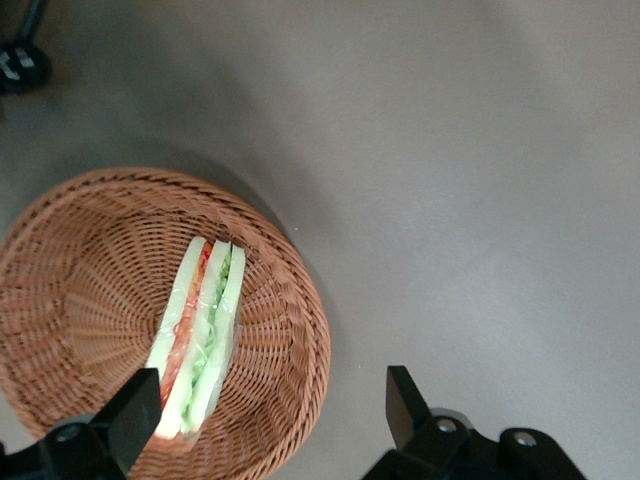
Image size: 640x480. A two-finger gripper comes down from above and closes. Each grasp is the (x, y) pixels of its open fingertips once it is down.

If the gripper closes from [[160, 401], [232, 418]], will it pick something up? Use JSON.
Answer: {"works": true}

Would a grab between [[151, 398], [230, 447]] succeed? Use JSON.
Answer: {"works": true}

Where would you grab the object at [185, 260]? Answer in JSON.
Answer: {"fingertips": [[160, 384], [230, 393]]}

